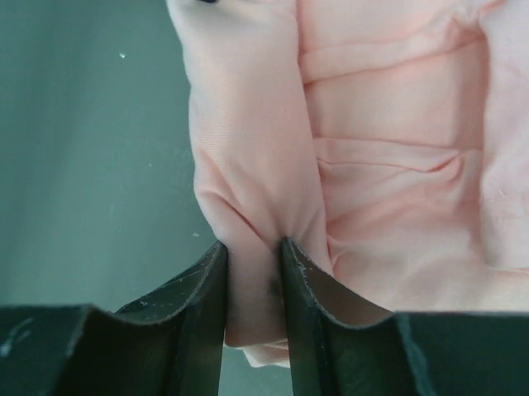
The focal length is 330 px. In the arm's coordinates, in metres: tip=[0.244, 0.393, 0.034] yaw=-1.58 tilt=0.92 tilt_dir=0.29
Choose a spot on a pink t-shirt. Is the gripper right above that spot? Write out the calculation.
Pink t-shirt: at (248, 148)
Where the gripper would land: (256, 244)
Error right in the image ≈ 0.003 m
Error up in the image ≈ 0.041 m
Image right, in the arm's axes = (cos(yaw), sin(yaw)) = (cos(-1.58), sin(-1.58)) = (-0.009, -1.000)
Image up, in the arm's axes = (-sin(yaw), cos(yaw)) = (1.000, -0.009)
Move = error right * image right + error up * image up = 0.003 * (-0.009, -1.000) + 0.041 * (1.000, -0.009) = (0.041, -0.003) m
Goal = tip + move = (0.244, 0.393) + (0.041, -0.003) = (0.285, 0.390) m
Length of the move = sqrt(0.041^2 + (-0.003)^2) = 0.041 m
Lined up (within 0.02 m)? 0.041 >= 0.02, so no
